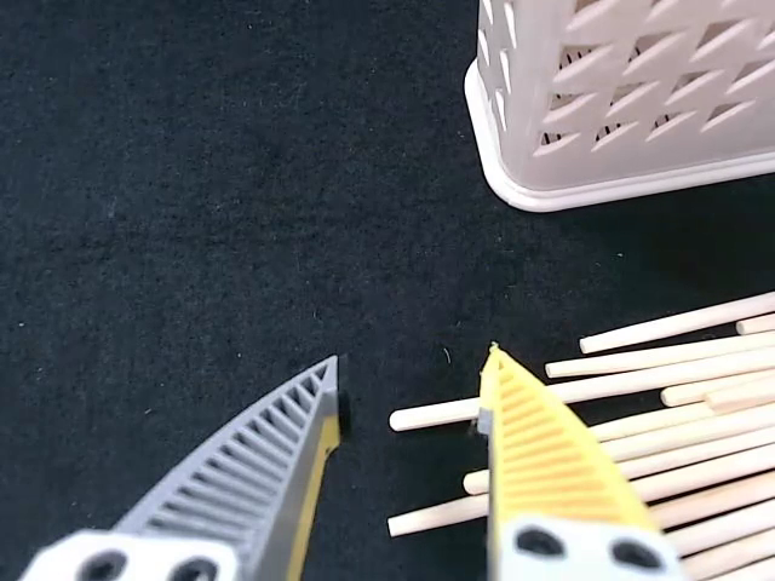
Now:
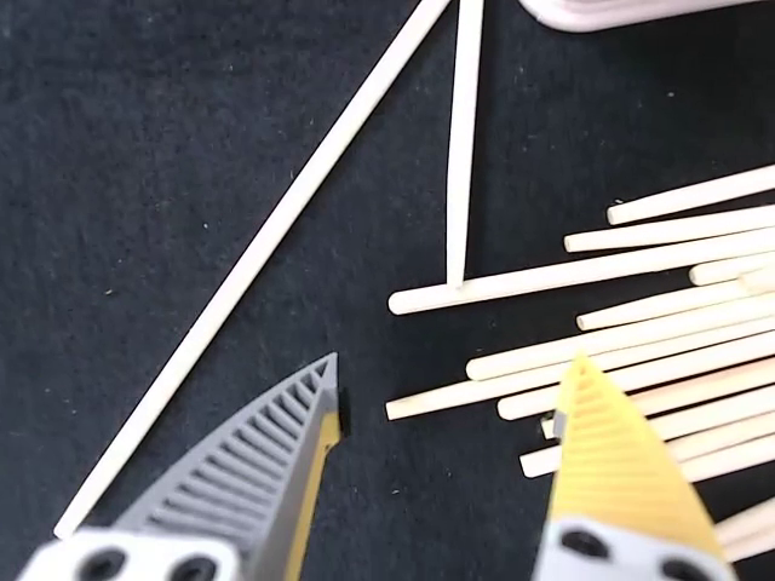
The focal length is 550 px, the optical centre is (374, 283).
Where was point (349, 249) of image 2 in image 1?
[359, 376]
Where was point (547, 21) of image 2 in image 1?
[516, 204]
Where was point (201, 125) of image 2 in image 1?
[246, 278]
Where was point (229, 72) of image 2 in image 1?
[273, 240]
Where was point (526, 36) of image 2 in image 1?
[501, 217]
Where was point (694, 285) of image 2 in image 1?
[665, 406]
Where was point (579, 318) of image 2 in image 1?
hidden
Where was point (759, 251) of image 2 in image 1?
[719, 375]
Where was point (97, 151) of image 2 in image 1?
[161, 298]
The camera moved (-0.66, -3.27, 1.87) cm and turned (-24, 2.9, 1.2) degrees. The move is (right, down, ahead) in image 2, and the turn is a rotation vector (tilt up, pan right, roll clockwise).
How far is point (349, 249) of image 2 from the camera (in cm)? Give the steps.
In image 1: (359, 376)
Lens distortion: small
Without the rotation = (359, 376) rotated by (24, -2.9, -1.2) degrees = (330, 142)
Disparity in y = 142 − 249 = -107 px
Pixels from centre = 142 − 283 = -141 px
Depth = (focal length × move down − pixels from centre × move ahead) ÷ disparity = (550 × (-3.27) − (-141) × 1.87) ÷ (-107) = (-1798.5 − (-263.67)) ÷ (-107) = -1534.83 ÷ (-107) = 14.3 cm
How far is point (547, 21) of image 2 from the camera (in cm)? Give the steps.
In image 1: (516, 204)
Lens distortion: small
Without the rotation = (516, 204) rotated by (24, -2.9, -1.2) degrees = (503, -63)
Disparity in y = -63 − 21 = -84 px
Pixels from centre = -63 − 283 = -346 px
Depth = (focal length × move down − pixels from centre × move ahead) ÷ disparity = (550 × (-3.27) − (-346) × 1.87) ÷ (-84) = (-1798.5 − (-647.02)) ÷ (-84) = -1151.48 ÷ (-84) = 13.7 cm
